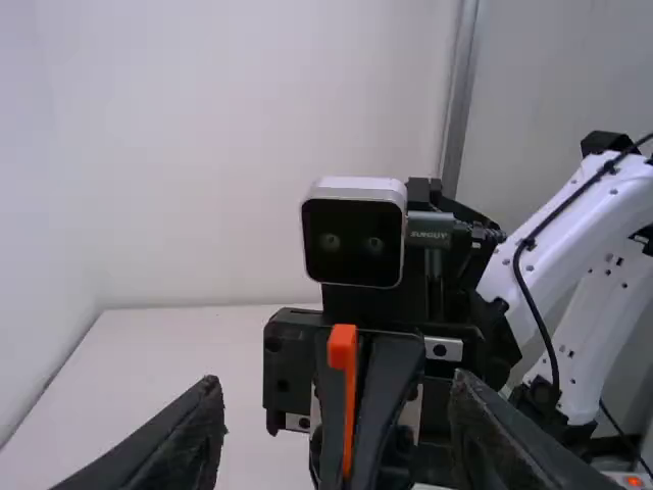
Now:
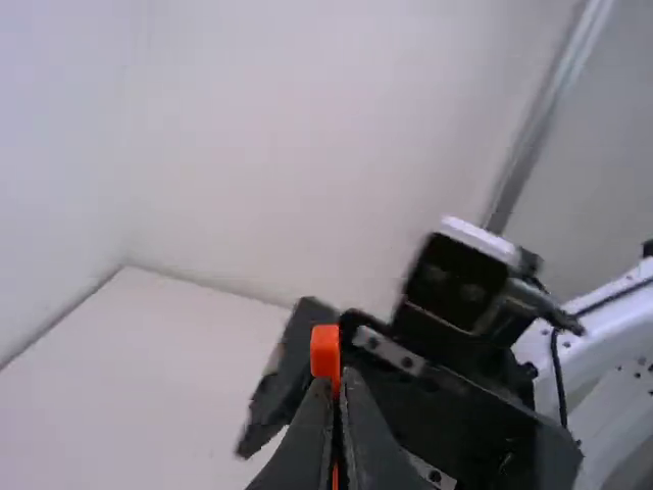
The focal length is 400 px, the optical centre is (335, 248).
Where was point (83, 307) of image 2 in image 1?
[69, 364]
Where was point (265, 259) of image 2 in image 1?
[239, 266]
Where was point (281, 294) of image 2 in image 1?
[264, 295]
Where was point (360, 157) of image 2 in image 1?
[302, 140]
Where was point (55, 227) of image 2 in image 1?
[12, 294]
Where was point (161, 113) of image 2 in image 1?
[90, 150]
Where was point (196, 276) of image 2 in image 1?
[176, 300]
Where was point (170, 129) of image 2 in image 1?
[104, 163]
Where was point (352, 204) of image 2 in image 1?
[307, 189]
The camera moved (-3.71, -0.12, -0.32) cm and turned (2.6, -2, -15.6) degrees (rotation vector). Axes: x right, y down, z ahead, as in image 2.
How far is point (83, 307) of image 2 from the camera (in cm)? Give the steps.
Same point in image 1: (69, 364)
Lens distortion: small
Corrected for the turn = (69, 364) rotated by (-2.6, 2, 15.6) degrees = (63, 307)
Disparity in x = 63 - 83 = -20 px
Pixels from centre = 63 - 335 = -272 px
Depth = (focal length * move right - pixels from centre * move ahead) / disparity = (400 * (-3.71) - (-272) * (-0.32)) / (-20) = (-1484 - 87.04) / (-20) = -1571.04 / (-20) = 78.6 cm
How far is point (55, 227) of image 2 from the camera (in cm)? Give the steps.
Same point in image 1: (12, 294)
Lens distortion: small
Corrected for the turn = (12, 294) rotated by (-2.6, 2, 15.6) degrees = (31, 226)
Disparity in x = 31 - 55 = -24 px
Pixels from centre = 31 - 335 = -304 px
Depth = (focal length * move right - pixels from centre * move ahead) / disparity = (400 * (-3.71) - (-304) * (-0.32)) / (-24) = (-1484 - 97.28) / (-24) = -1581.28 / (-24) = 65.9 cm
